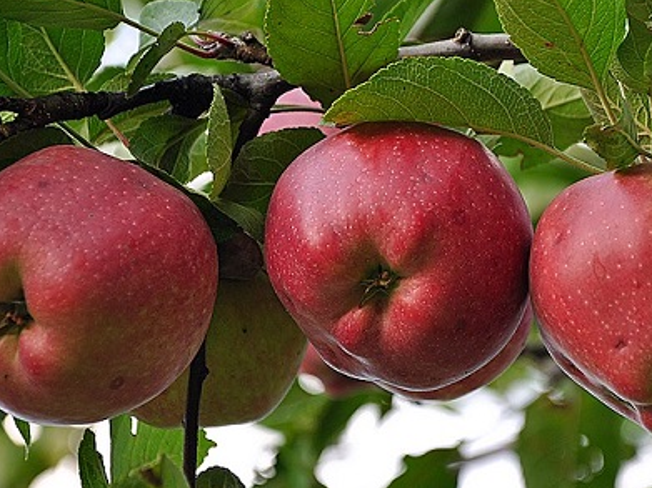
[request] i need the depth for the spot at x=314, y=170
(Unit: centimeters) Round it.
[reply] 51 cm.
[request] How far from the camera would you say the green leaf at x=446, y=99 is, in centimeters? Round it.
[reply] 51 cm.
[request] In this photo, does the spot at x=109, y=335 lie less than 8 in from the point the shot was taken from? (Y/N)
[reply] N.
